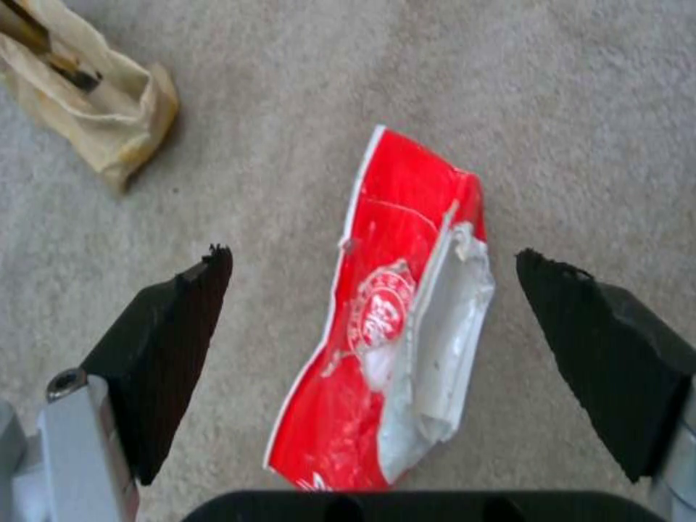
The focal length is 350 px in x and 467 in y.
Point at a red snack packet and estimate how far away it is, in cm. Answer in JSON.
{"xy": [417, 357], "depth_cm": 15.9}
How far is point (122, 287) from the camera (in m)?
0.27
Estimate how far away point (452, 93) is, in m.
0.23
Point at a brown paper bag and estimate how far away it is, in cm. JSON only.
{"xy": [114, 107], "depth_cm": 24.5}
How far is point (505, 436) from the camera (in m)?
0.20
